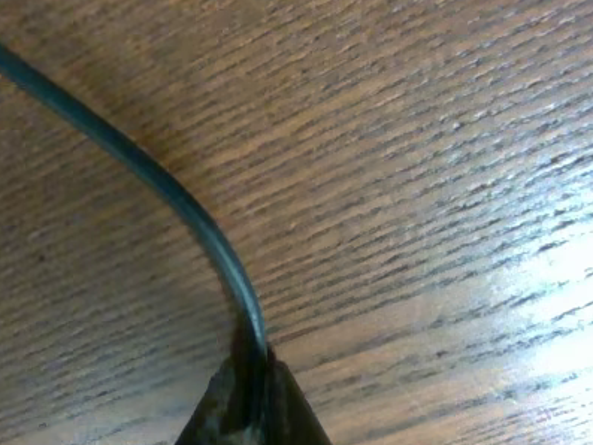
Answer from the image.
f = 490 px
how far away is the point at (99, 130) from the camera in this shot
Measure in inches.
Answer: 3.2 inches.
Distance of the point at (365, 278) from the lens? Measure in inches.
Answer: 3.6 inches.
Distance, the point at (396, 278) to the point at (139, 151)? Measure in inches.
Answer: 2.0 inches.
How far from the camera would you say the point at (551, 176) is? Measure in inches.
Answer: 3.4 inches.
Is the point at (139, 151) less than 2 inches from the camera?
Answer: Nope.
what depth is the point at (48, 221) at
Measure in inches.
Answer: 3.4 inches.
